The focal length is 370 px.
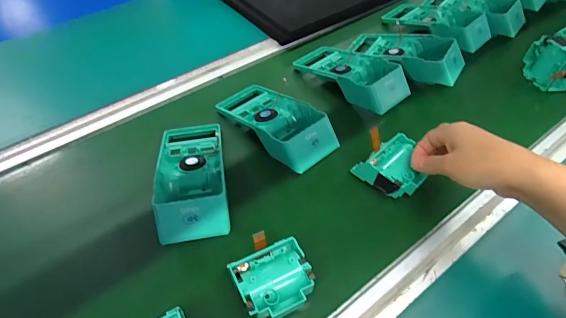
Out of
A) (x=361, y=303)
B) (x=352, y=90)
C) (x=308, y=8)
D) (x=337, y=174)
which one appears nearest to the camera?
(x=361, y=303)

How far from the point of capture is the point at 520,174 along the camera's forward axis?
33.9 centimetres

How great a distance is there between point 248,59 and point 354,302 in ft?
1.47

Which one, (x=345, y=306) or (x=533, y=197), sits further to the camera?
(x=345, y=306)

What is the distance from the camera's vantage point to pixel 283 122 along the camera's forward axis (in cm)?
53.3

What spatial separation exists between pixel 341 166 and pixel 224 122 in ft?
0.63

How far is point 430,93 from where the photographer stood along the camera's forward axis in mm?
622

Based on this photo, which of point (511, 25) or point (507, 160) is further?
point (511, 25)

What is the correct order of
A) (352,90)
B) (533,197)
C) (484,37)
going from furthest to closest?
(484,37) > (352,90) > (533,197)

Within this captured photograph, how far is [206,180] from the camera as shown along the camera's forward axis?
0.47 meters

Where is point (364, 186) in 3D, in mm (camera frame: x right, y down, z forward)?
(106, 35, 477)

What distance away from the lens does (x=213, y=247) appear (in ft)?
1.38

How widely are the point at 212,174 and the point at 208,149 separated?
48 millimetres

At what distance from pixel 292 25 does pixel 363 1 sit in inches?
6.58

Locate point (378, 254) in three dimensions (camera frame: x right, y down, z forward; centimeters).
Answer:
(11.0, 11.1, 42.7)

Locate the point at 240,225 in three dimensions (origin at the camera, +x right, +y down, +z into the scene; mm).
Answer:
(-50, 78, 434)

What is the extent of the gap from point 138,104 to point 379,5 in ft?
1.71

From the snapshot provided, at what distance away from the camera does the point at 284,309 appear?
35.2 centimetres

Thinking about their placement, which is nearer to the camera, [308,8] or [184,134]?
[184,134]

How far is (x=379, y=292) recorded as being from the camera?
38.7 centimetres

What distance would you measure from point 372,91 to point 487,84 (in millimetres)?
251

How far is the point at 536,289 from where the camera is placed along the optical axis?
1.333ft

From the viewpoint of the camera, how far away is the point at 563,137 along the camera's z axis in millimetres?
541
